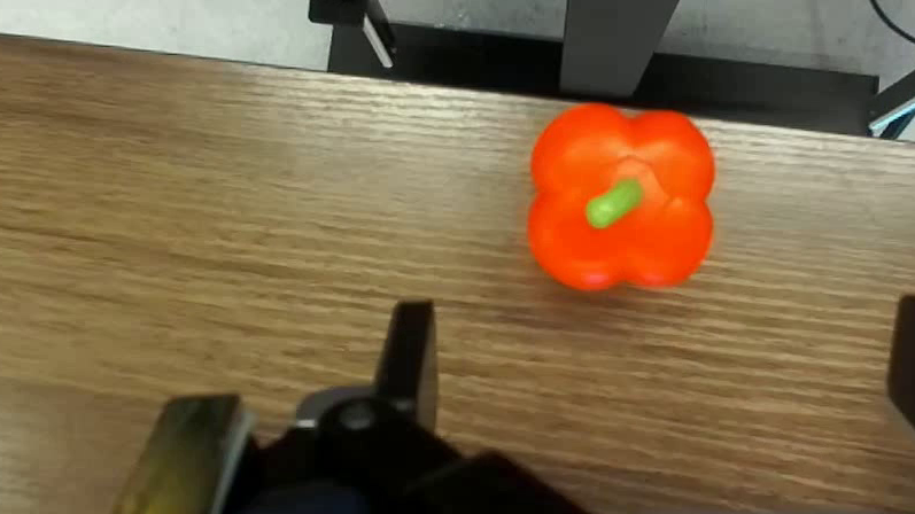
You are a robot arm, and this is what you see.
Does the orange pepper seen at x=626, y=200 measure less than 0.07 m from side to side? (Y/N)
Y

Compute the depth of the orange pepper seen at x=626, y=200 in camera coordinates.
Looks like 0.191 m.

